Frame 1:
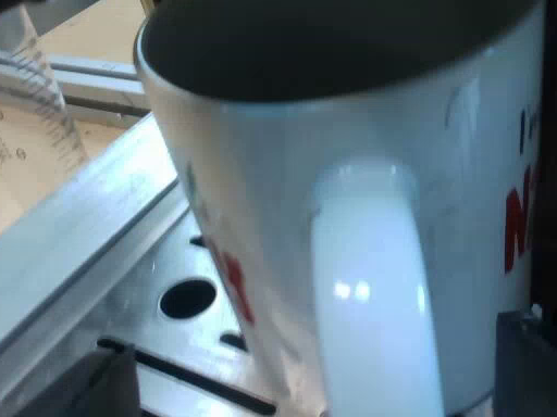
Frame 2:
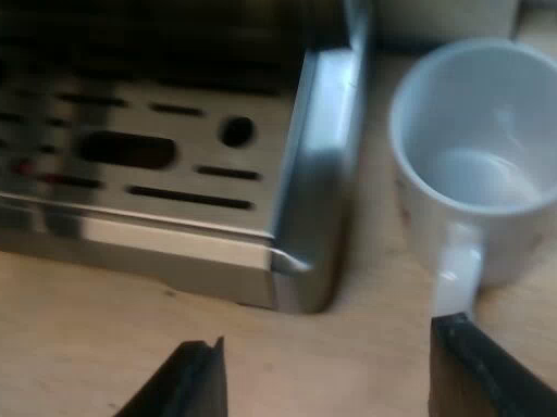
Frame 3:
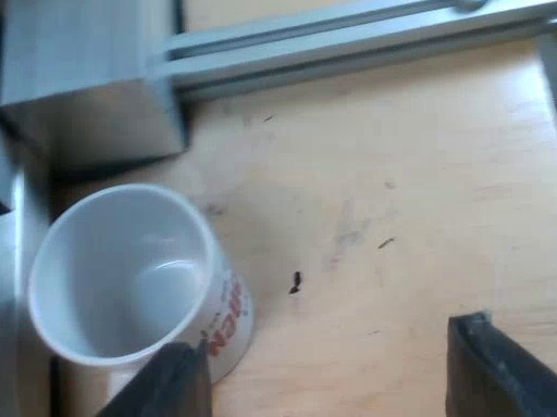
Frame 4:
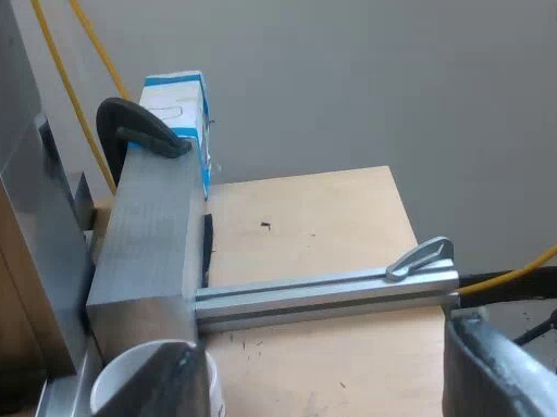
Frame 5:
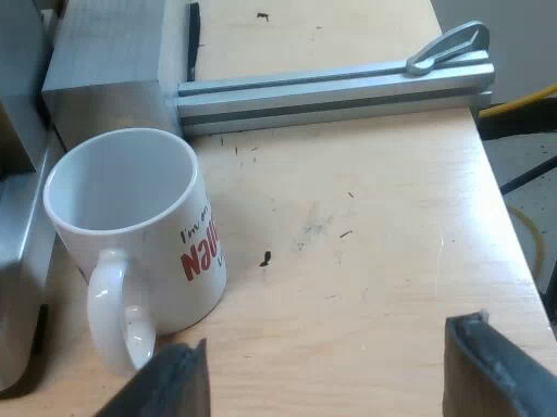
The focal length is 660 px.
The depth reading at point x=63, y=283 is 43.4 centimetres.
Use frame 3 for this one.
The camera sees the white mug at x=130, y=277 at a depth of 36.9 centimetres.
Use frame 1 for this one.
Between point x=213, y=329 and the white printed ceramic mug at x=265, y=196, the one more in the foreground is the white printed ceramic mug at x=265, y=196.
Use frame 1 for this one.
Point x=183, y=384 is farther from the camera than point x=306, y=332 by 4.7 centimetres.
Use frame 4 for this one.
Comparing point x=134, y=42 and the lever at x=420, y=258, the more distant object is point x=134, y=42.
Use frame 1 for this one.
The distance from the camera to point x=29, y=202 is 34.6 centimetres.
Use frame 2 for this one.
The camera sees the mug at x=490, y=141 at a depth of 35.0 centimetres.
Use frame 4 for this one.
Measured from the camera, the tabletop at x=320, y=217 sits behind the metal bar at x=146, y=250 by 15.8 centimetres.
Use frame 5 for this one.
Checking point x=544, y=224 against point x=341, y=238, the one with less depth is point x=341, y=238.
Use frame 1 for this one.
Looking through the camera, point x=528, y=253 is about 15.2 centimetres away.
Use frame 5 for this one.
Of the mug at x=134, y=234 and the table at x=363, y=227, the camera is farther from the table.
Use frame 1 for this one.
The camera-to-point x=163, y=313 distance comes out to 21.3 centimetres.
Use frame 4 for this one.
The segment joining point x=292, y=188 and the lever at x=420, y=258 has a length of 24.3 centimetres.
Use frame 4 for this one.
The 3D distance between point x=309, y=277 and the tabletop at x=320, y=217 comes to 14.8 centimetres.
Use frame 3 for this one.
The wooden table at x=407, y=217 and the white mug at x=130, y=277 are 15.9 centimetres apart.
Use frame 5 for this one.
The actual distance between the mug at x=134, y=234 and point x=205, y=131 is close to 20.0 centimetres.
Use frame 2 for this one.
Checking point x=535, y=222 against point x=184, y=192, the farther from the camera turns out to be point x=184, y=192.
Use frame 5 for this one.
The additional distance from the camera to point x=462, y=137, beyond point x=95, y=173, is 10.2 centimetres.
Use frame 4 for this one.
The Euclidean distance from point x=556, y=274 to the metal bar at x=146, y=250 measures 134.8 centimetres.
